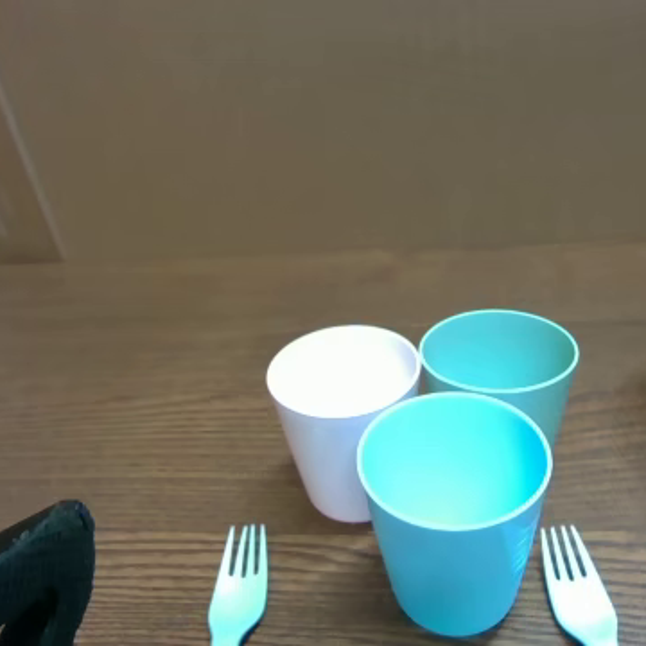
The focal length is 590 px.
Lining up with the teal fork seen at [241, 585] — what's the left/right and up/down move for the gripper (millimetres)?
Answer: Adjust 67 mm left and 159 mm down.
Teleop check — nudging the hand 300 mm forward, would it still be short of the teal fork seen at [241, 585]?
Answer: no
